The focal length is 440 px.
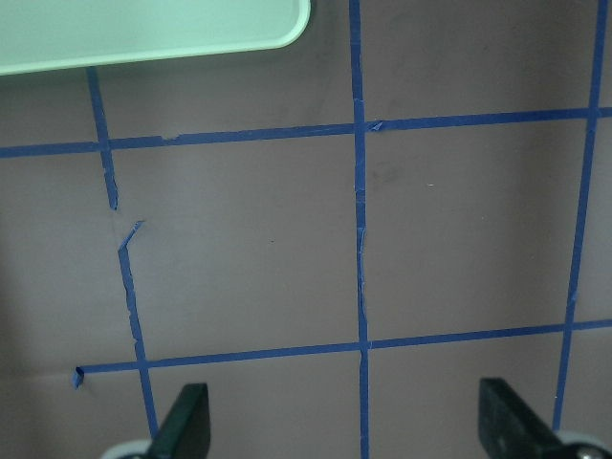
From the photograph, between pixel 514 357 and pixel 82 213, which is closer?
pixel 82 213

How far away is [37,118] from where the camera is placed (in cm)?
41.0

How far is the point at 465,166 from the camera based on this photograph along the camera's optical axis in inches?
17.76

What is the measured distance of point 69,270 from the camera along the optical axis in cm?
45.3

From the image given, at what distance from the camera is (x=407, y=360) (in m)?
0.509

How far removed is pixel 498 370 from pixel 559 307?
0.101 meters

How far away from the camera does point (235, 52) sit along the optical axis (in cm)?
40.6

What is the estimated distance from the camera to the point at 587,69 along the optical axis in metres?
0.432

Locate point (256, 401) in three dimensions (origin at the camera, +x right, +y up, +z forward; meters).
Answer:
(-0.058, -0.196, 0.510)

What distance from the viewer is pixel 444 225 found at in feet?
1.531

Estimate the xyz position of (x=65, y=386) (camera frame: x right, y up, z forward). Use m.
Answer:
(-0.267, -0.172, 0.489)

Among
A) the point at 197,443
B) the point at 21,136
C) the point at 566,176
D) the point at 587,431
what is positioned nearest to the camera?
the point at 197,443

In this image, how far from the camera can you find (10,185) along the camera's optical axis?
0.425 meters

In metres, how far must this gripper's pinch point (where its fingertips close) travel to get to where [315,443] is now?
0.421

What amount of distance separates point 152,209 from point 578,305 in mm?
479

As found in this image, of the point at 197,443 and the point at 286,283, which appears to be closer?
the point at 197,443

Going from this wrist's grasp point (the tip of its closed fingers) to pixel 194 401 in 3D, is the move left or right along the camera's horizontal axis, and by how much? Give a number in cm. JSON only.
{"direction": "left", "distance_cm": 4.6}

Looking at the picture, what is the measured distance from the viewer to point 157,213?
1.453 feet

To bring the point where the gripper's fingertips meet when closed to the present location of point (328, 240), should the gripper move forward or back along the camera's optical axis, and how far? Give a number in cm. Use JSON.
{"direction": "forward", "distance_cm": 30.2}

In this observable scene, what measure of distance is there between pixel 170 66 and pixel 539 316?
47.3 cm

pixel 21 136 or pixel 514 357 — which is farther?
pixel 514 357

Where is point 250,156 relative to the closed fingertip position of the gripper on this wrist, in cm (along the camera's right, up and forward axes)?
(-6.8, 13.1, 27.3)

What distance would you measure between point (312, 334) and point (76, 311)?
250 millimetres

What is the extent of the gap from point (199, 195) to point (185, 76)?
112 mm

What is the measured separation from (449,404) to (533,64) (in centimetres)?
38.5

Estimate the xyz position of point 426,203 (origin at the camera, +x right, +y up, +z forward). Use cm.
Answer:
(12.4, 2.9, 45.9)

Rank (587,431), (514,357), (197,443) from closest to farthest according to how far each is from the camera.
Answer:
(197,443)
(514,357)
(587,431)
